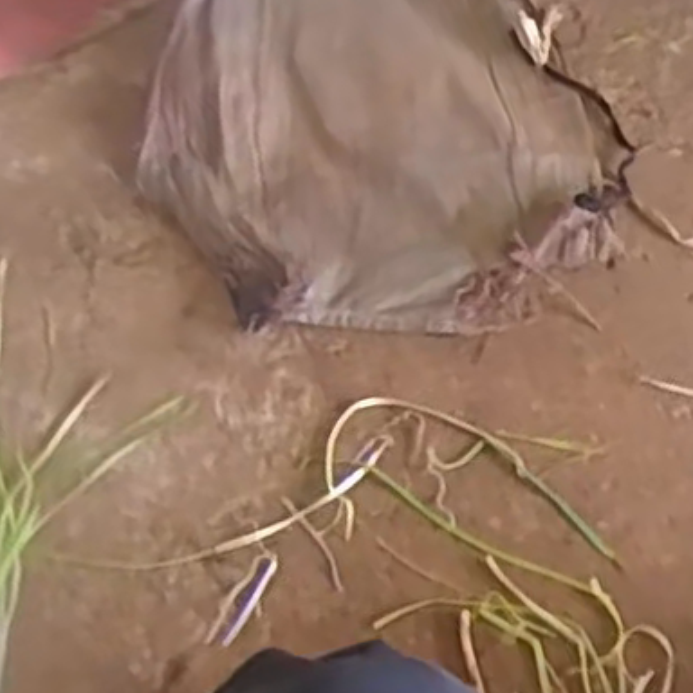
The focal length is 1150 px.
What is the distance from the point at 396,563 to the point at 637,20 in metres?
0.826

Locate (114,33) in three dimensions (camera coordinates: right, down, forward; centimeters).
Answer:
(-28.1, -38.4, 146.1)

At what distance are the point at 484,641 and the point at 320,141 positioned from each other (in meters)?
0.620

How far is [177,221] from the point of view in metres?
1.256

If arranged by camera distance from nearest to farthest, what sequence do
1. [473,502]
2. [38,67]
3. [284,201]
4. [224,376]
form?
1. [473,502]
2. [224,376]
3. [284,201]
4. [38,67]

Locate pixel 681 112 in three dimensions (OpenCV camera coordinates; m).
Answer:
(0.391, -0.274, 1.315)

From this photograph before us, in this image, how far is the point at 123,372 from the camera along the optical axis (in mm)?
1130

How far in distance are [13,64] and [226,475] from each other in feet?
2.348

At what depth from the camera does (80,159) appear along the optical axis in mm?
1333

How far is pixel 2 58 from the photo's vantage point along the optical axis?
4.918 feet

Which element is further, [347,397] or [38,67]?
[38,67]

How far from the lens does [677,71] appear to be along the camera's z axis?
1371 millimetres

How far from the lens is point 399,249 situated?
1190mm

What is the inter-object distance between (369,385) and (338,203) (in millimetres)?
252

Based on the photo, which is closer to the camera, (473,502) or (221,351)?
(473,502)

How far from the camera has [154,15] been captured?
1460 mm

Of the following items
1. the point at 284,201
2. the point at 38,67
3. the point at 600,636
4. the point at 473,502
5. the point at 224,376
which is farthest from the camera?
the point at 38,67

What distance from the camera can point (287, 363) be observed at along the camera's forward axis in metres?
1.120

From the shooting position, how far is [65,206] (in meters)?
1.269

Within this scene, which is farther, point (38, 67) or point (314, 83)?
point (38, 67)

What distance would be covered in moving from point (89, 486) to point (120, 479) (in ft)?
0.088

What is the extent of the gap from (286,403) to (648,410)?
34.2cm

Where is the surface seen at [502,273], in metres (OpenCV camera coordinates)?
(0.158, -0.074, 1.150)
